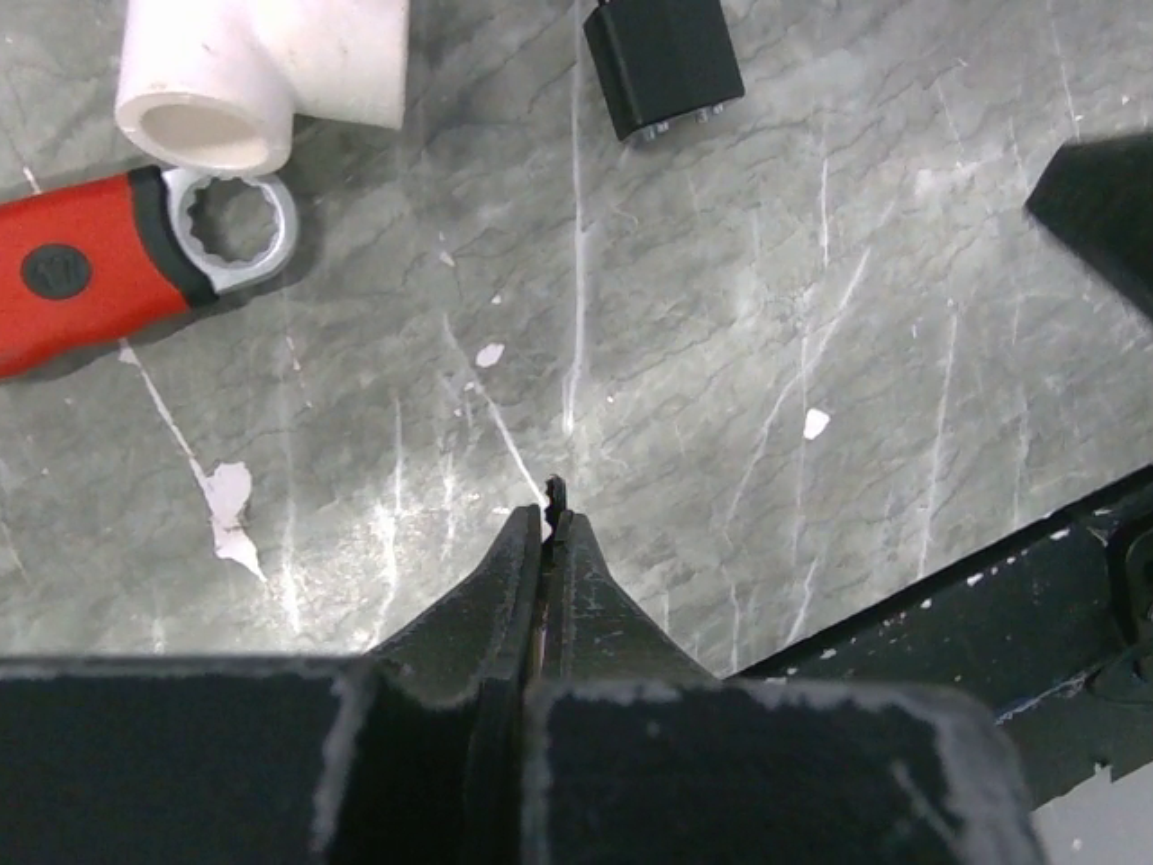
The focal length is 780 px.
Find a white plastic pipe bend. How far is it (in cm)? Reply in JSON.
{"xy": [236, 63], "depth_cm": 15.4}
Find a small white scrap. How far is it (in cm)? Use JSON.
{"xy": [820, 418], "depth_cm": 25.0}
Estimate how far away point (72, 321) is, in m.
0.179
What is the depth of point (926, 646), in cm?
28.2
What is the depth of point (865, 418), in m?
0.254
